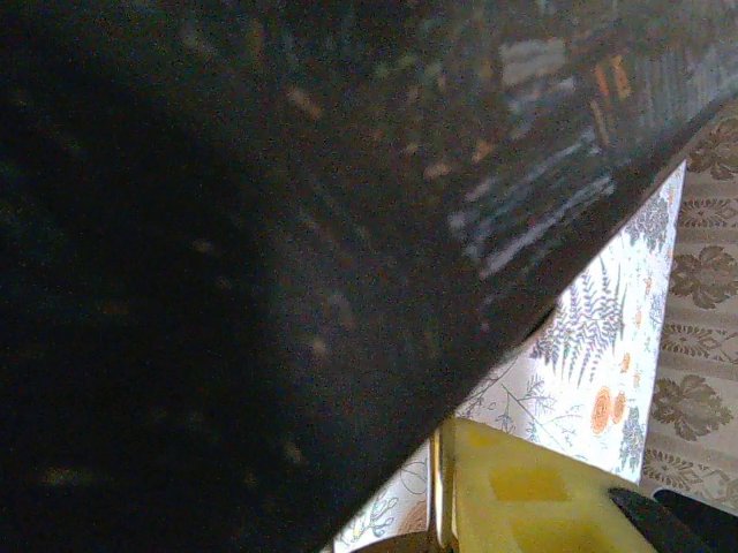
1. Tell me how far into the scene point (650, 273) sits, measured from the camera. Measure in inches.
Somewhere near 16.3 inches.
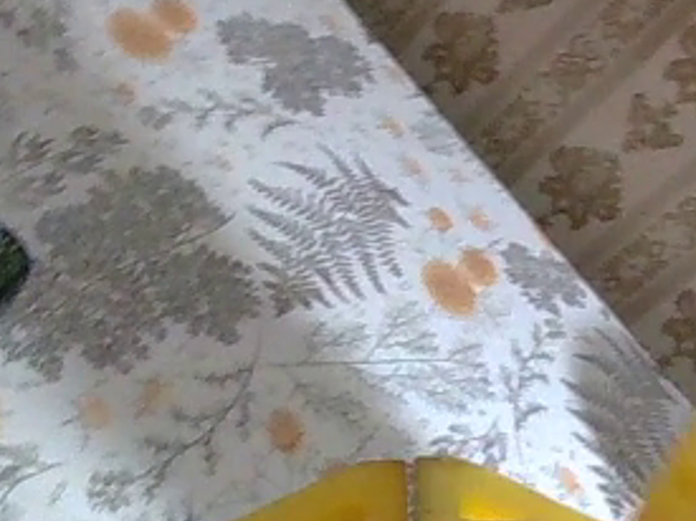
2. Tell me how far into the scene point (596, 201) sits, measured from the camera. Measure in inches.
Somewhere near 29.2 inches.
